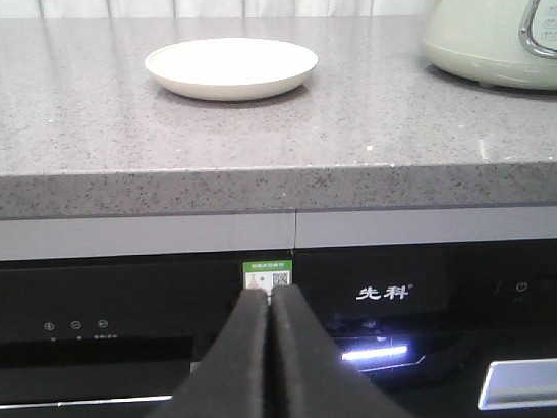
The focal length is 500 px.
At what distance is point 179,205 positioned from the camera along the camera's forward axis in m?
0.411

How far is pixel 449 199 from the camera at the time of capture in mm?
426

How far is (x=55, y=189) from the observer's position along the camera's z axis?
0.395 m

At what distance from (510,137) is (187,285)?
315mm

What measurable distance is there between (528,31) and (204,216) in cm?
35.8

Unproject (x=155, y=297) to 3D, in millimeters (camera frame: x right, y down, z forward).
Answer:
(-113, 81, 467)

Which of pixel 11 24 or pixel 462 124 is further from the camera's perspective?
pixel 11 24

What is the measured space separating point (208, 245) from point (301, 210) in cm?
8.8

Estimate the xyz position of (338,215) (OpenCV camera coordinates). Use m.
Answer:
(0.051, 0.006, 0.438)

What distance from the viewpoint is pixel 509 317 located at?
51.9 centimetres

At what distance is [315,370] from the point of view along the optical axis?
8.3cm

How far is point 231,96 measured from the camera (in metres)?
0.509

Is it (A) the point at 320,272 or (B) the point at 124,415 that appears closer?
(A) the point at 320,272

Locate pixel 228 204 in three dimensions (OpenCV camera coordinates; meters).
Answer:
(-0.041, -0.004, 0.414)

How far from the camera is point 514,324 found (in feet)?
1.720

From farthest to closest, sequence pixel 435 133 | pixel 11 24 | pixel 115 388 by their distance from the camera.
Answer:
pixel 11 24 > pixel 115 388 > pixel 435 133

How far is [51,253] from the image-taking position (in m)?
0.435

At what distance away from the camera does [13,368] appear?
1.630 feet

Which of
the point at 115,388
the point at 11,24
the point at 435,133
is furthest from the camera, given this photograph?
the point at 11,24

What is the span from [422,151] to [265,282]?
0.182 m

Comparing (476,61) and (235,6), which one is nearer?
(476,61)

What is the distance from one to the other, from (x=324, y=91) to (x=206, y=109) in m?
0.139

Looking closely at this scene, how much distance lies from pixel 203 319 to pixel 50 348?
0.148 meters
